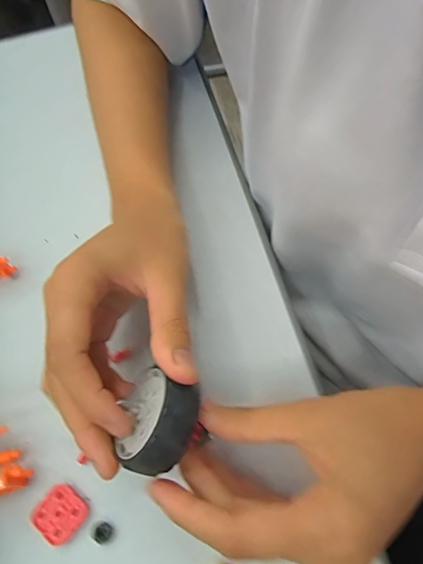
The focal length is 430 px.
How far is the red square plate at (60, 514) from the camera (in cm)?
23.5
